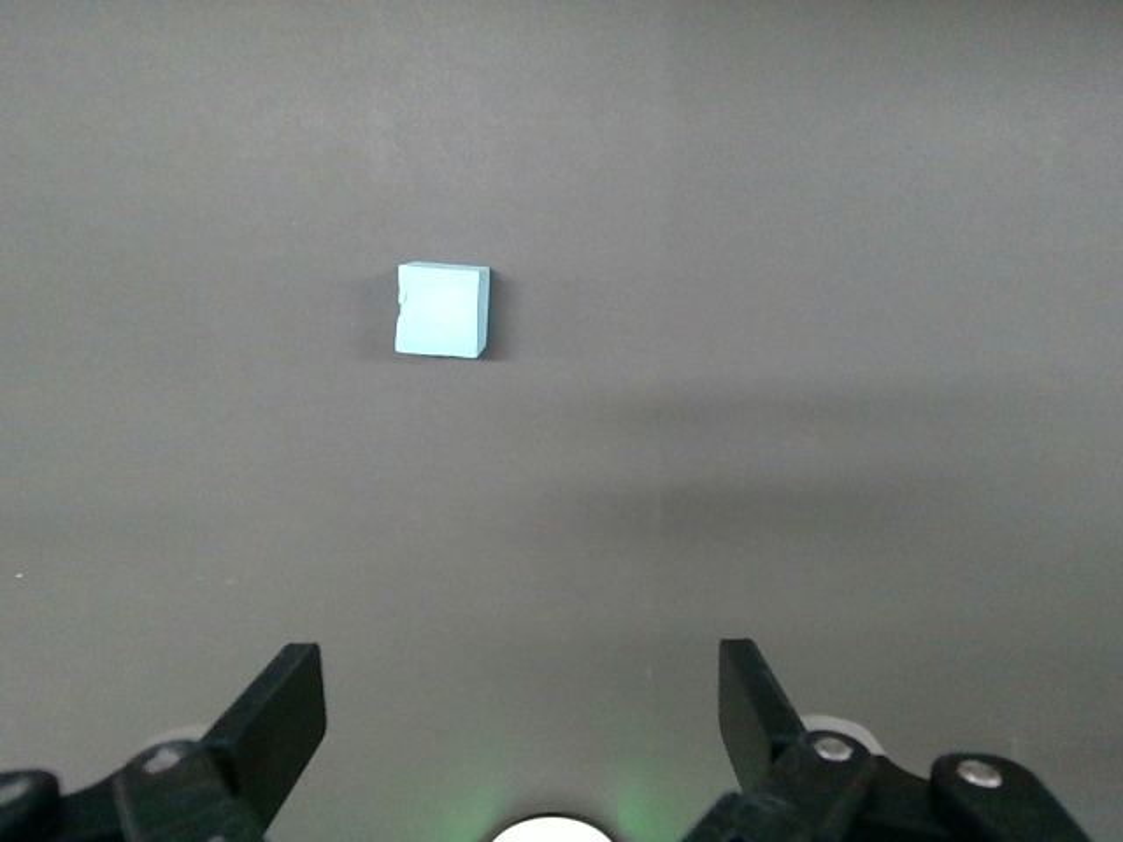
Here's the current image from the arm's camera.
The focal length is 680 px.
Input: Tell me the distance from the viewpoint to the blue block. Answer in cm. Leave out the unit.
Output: 47.9
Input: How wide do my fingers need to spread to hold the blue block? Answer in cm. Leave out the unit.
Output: 6.1
